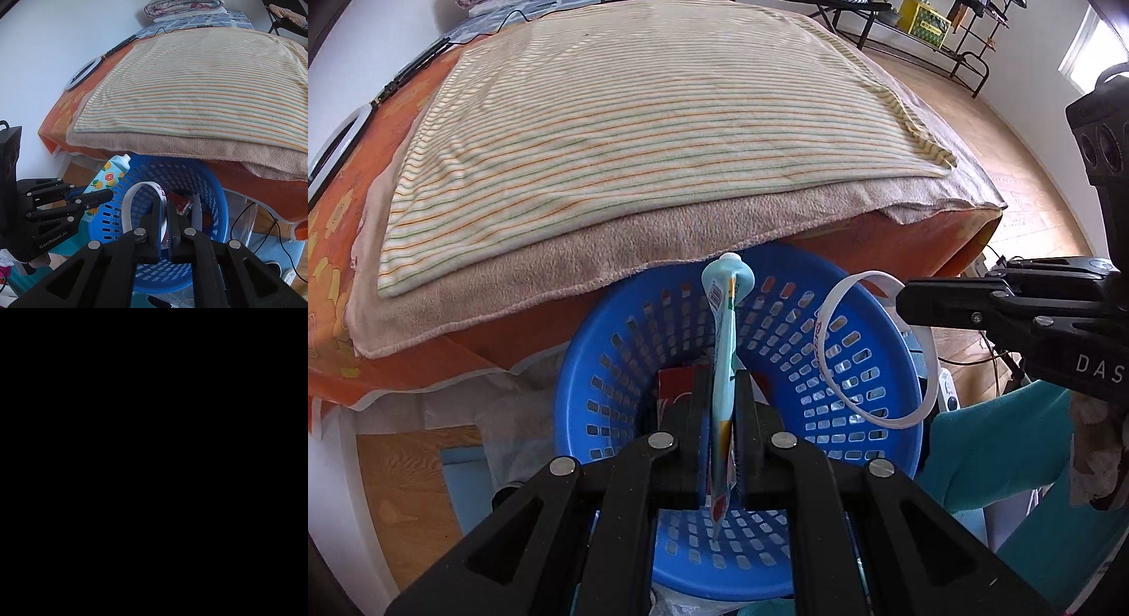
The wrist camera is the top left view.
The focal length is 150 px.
**Question:** For the red wrapper near [178, 201] and the point at [187, 111], which is farther from the camera?
a: the point at [187, 111] b: the red wrapper near [178, 201]
**Answer:** b

**Question:** Give me the range from the camera to the striped blanket near [207, 94].
a: 2.3 cm b: 4.8 cm c: 9.8 cm d: 19.9 cm
**Answer:** d

**Question:** Which is the more distant of the point at [123, 134] and the point at [49, 199]?
a: the point at [49, 199] b: the point at [123, 134]
**Answer:** b

**Question:** Compute the depth of the point at [63, 106] in camera coordinates.
a: 54.1 cm b: 91.2 cm
**Answer:** a

**Question:** i need the depth for the point at [75, 201]
a: 118.1 cm b: 13.7 cm c: 57.7 cm d: 28.2 cm
**Answer:** b

